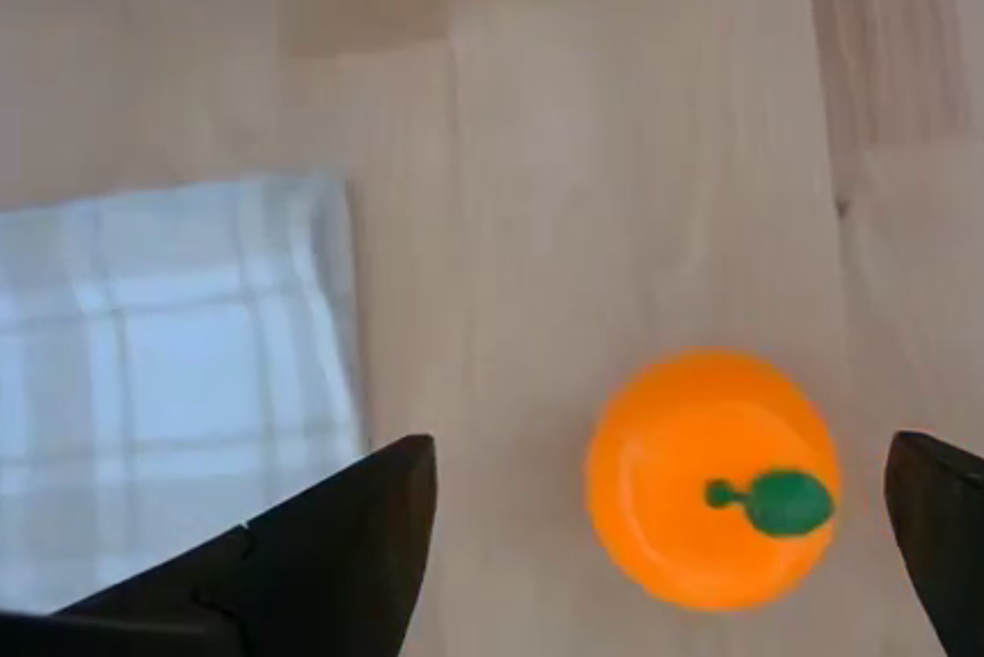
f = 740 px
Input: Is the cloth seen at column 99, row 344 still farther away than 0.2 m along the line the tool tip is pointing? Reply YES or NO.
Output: NO
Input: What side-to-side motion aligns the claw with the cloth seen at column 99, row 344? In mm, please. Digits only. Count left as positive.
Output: 133
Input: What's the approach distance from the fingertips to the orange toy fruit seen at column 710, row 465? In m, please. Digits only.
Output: 0.022
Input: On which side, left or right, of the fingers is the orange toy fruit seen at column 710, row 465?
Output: right
